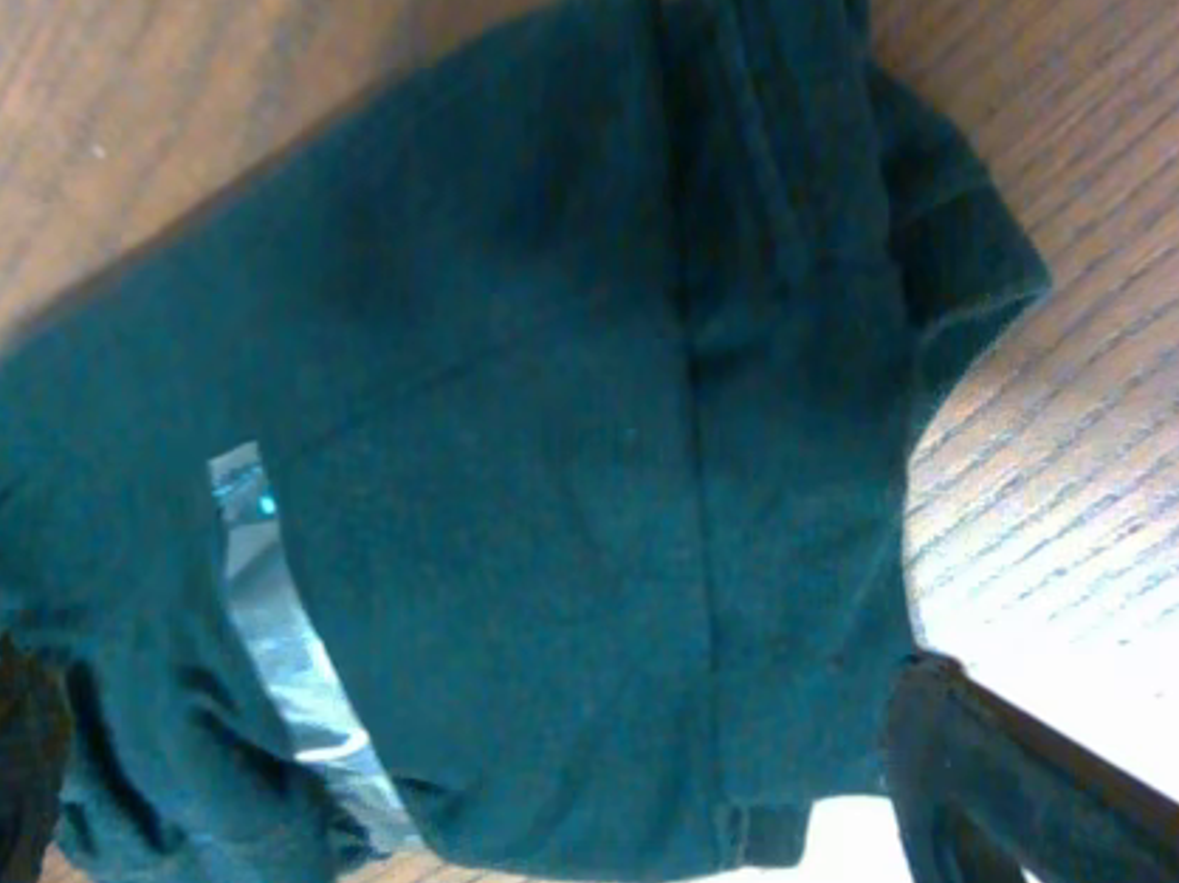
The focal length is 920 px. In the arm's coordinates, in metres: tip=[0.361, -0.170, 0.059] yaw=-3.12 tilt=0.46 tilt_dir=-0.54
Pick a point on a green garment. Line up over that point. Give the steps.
Green garment: pixel (585, 320)
Spot straight below the gripper: (589, 579)
Offset right in the picture ≈ -0.002 m
Offset up in the picture ≈ 0.038 m
Picture right, in the arm's axes = (cos(yaw), sin(yaw)) = (cos(-3.12), sin(-3.12)) = (-1.000, -0.022)
Picture up, in the arm's axes = (-sin(yaw), cos(yaw)) = (0.022, -1.000)
Move = offset right · picture right + offset up · picture up = -0.002 · (-1.000, -0.022) + 0.038 · (0.022, -1.000) = (0.003, -0.038) m
Target = tip + move = (0.361, -0.170) + (0.003, -0.038) = (0.364, -0.208) m
Length of the move = √(0.003² + (-0.038)²) = 0.038 m
Lined up before the move (within 0.02 m)? 0.038 ≥ 0.02, so no
